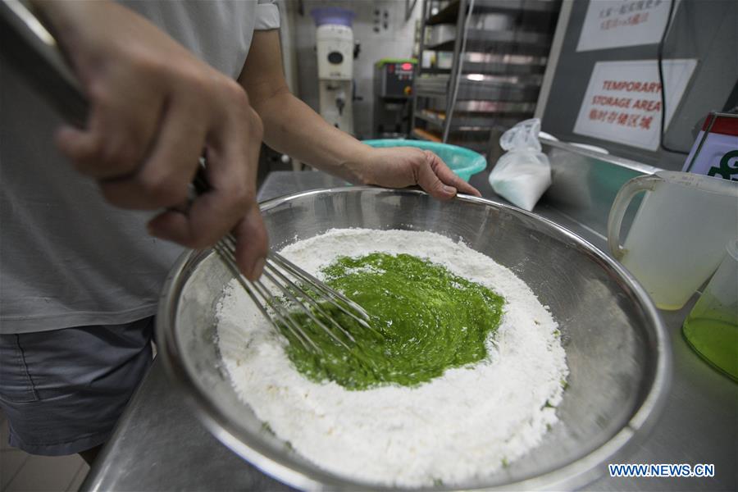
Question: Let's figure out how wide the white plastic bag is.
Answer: 0.11 meters

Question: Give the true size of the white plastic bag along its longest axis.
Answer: It measures roughly 0.17 meters.

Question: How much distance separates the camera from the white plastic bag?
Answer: 0.75 meters or so.

